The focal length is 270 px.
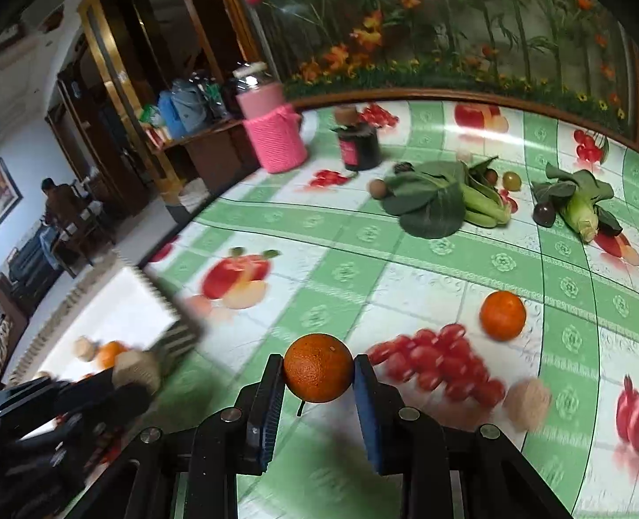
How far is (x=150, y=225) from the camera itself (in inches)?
99.49

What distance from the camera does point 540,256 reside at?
186 mm

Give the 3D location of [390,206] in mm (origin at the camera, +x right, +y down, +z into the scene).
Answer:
(73, -56, 272)

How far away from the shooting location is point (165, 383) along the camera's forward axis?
7.21 inches

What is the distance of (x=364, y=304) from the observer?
19.8 centimetres

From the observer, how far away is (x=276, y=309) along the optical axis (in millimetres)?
215

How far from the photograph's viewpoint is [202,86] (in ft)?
4.076

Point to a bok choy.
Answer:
(585, 222)

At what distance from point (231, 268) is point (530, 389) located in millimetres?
274

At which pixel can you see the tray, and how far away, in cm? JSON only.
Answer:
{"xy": [135, 307], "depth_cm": 25.3}

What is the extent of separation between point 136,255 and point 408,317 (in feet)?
8.581

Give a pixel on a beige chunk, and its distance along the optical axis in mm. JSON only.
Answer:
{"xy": [527, 404], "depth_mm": 96}

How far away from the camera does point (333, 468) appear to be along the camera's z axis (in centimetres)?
11.7

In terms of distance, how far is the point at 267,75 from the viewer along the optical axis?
339mm

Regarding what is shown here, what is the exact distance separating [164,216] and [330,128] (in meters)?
2.667

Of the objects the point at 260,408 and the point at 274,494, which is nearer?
the point at 260,408

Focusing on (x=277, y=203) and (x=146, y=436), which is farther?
(x=277, y=203)

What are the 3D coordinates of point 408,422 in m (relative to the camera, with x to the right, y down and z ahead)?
(0.027, 0.048, 0.067)

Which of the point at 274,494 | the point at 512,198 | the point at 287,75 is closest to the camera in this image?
the point at 274,494

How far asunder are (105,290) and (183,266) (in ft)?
0.453
